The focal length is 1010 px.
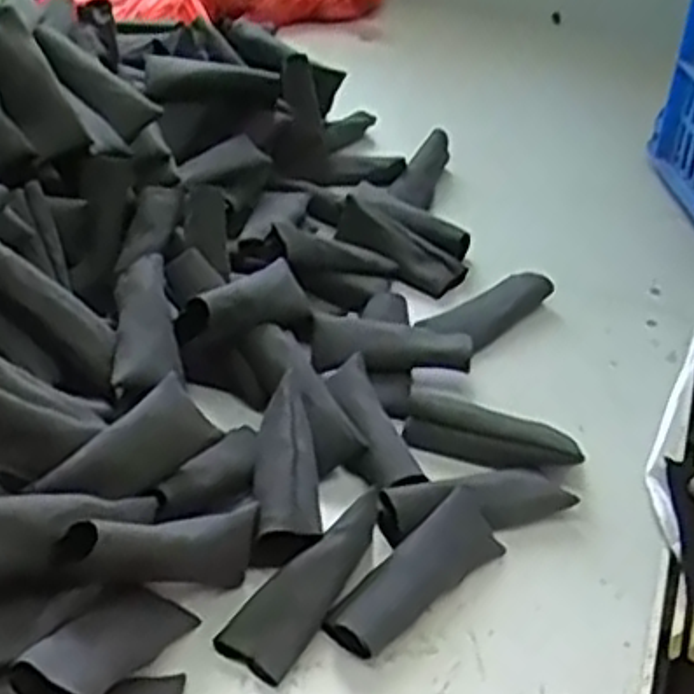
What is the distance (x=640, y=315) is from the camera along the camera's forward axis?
725 millimetres

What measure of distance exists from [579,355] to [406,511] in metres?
0.21

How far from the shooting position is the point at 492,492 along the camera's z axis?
1.837ft

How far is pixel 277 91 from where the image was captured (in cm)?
80.9

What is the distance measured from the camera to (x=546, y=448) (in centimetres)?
58.5

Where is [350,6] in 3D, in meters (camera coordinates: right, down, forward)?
(0.004, -0.385, 1.132)

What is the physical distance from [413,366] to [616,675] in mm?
239

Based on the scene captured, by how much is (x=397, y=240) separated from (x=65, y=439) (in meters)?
0.34

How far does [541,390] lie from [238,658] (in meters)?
0.28

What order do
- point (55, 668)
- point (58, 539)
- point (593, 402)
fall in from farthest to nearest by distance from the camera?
point (593, 402)
point (58, 539)
point (55, 668)

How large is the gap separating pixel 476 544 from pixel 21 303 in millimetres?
286

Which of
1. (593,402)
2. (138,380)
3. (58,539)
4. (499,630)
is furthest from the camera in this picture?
(593,402)

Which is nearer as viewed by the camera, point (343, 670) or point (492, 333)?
point (343, 670)

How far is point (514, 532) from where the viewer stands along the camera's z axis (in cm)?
55.6

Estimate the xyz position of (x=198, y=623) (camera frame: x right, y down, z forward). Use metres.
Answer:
(-0.074, 0.138, 0.507)

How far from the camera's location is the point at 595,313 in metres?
0.72

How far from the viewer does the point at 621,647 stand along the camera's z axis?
50.8cm

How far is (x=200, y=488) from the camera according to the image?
1.719ft

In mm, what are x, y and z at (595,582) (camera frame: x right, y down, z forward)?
(134, 127, 539)

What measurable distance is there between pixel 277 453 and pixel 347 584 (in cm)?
7.9

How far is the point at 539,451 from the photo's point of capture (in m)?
0.59

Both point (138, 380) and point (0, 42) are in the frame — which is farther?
point (0, 42)

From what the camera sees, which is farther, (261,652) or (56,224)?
(56,224)
